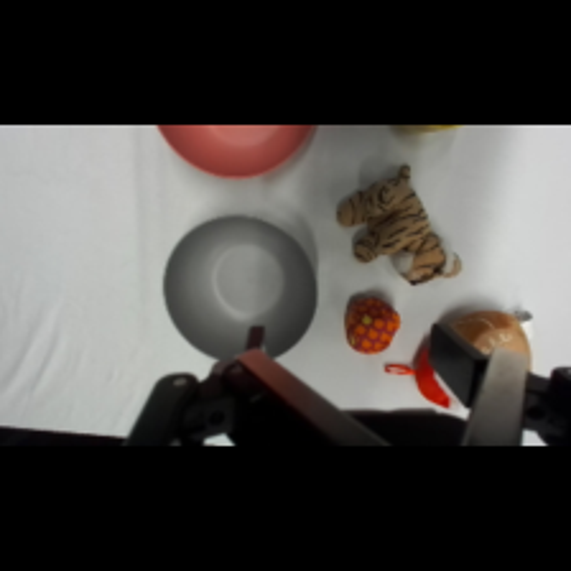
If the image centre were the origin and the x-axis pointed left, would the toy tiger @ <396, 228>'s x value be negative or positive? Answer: Negative.
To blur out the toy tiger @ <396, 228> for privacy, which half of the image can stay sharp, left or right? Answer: Left.
